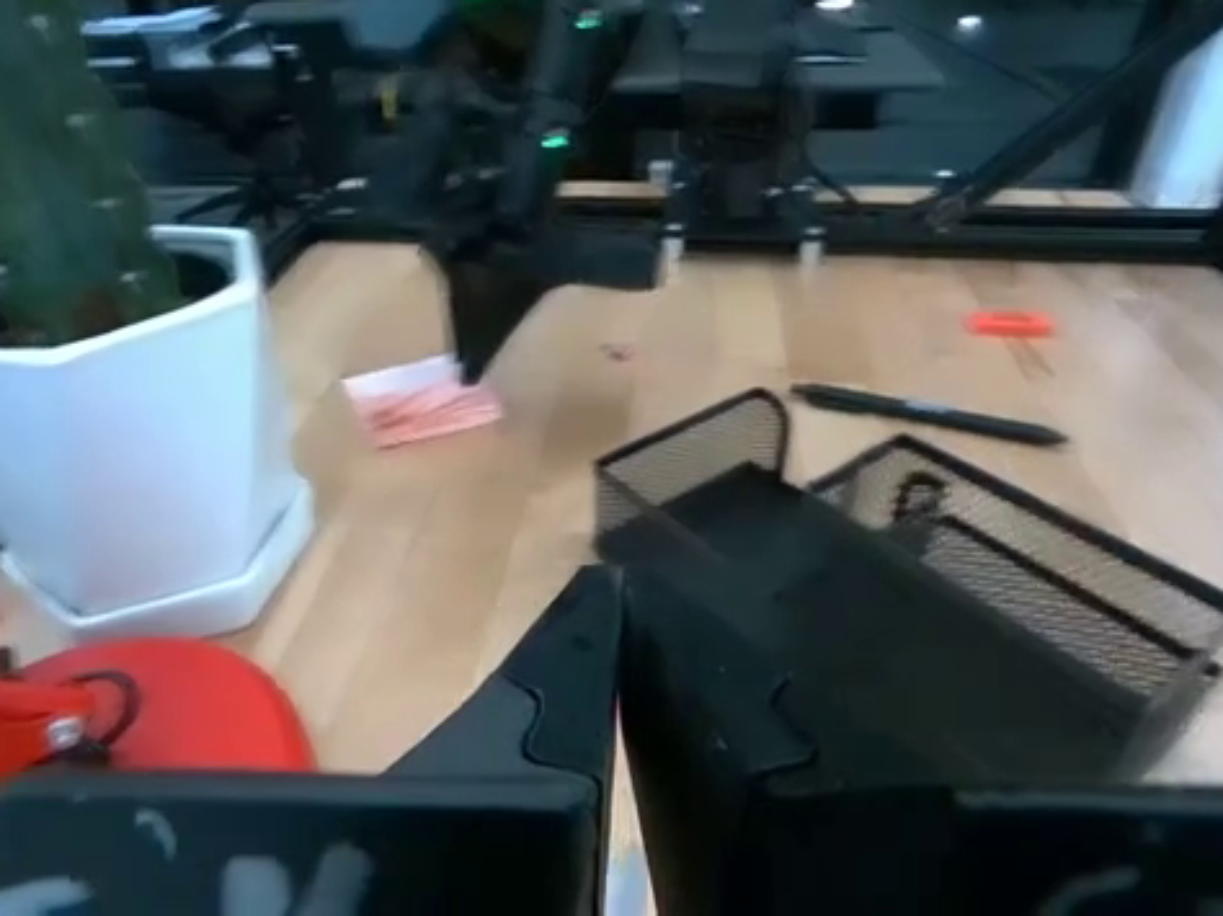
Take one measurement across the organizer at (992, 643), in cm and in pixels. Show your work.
True size ~ 21.5 cm
Edges: (605, 457), (1170, 742)
Size in pixels = sqrt((1170 - 605)**2 + (742 - 457)**2) = 633 px
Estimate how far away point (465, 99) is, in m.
0.39
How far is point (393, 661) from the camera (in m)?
0.34
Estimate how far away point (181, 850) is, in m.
0.04
